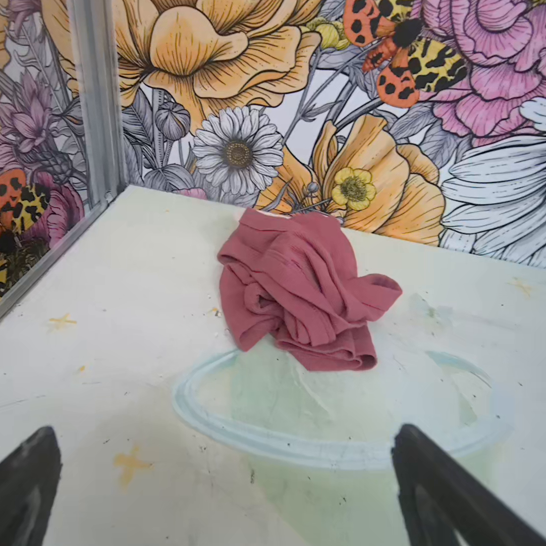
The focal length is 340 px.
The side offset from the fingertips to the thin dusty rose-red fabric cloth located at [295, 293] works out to two inches to the right.
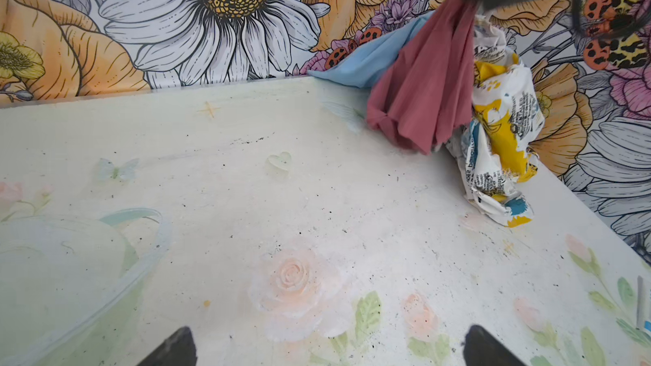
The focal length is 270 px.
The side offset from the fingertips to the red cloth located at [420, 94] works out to five inches to the right.
